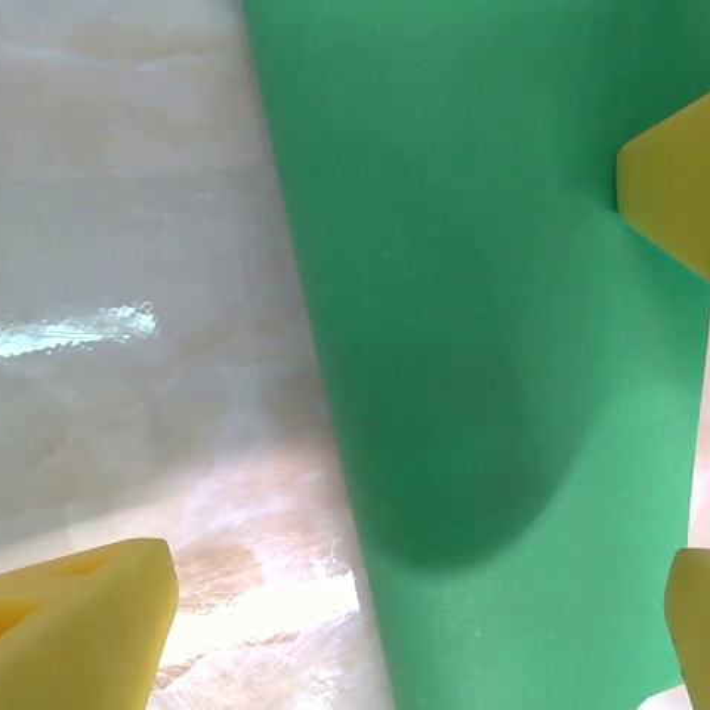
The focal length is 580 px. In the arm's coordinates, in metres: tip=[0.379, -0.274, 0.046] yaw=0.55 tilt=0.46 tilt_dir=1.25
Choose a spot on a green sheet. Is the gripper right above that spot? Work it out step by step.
Green sheet: pixel (511, 343)
Spot straight below the gripper: (385, 521)
Error right in the image ≈ 0.022 m
Error up in the image ≈ 0.034 m
Image right, in the arm's axes = (cos(yaw), sin(yaw)) = (cos(0.55), sin(0.55)) = (0.853, 0.523)
Image up, in the arm's axes = (-sin(yaw), cos(yaw)) = (-0.523, 0.853)
Move = error right · image right + error up · image up = 0.022 · (0.853, 0.523) + 0.034 · (-0.523, 0.853) = (0.001, 0.041) m
New position = tip + move = (0.379, -0.274) + (0.001, 0.041) = (0.380, -0.233) m
Distance to move = √(0.001² + 0.041²) = 0.041 m
Lined up (within 0.02 m)? 0.041 ≥ 0.02, so no
